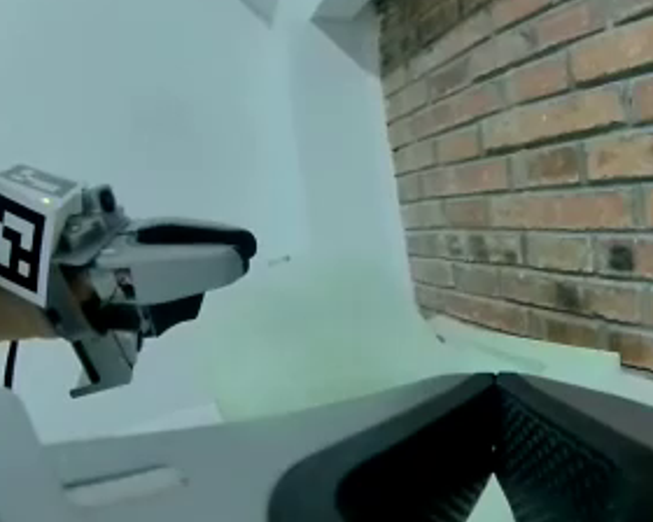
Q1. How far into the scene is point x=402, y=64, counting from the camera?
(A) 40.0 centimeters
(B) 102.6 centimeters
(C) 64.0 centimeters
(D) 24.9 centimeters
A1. C

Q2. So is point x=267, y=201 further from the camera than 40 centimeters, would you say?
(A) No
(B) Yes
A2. B

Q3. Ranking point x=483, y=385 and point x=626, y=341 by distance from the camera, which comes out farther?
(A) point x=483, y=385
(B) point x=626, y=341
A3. B

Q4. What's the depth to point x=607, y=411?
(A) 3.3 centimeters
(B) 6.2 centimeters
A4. B

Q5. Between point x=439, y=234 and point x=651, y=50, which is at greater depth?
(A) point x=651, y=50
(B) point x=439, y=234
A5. B

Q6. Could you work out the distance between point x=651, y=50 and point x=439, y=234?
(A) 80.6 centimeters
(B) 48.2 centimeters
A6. B

